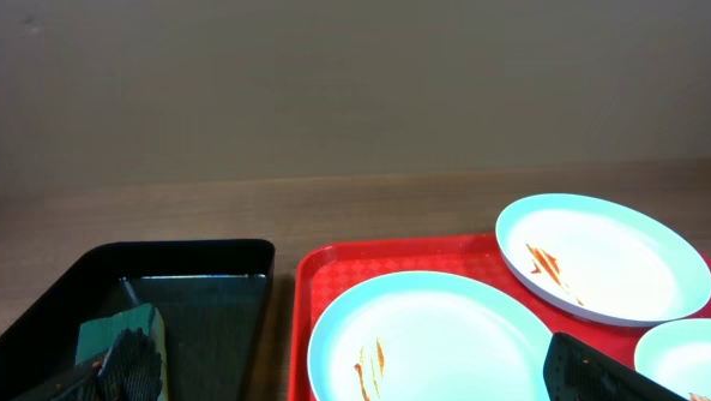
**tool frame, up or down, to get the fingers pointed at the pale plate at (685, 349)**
down

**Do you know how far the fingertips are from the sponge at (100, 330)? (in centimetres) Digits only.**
27.9

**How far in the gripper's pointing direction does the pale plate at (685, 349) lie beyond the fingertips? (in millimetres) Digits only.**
147

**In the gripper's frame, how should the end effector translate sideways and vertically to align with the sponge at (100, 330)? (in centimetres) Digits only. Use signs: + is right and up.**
-19.1, -13.4

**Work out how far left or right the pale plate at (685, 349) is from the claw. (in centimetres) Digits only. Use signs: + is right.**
25.2

